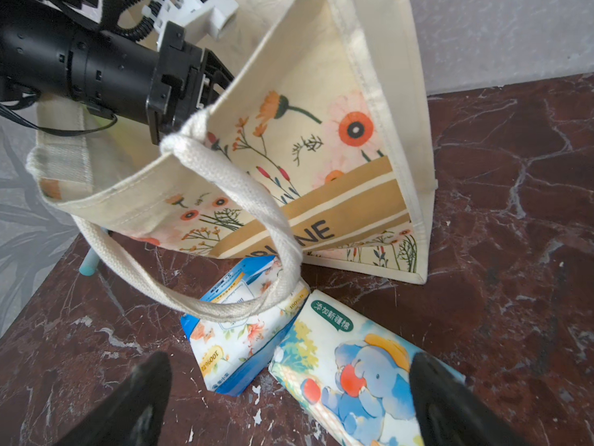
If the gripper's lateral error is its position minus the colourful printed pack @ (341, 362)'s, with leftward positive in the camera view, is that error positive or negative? positive
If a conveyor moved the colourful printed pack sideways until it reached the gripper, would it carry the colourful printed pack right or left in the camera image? left
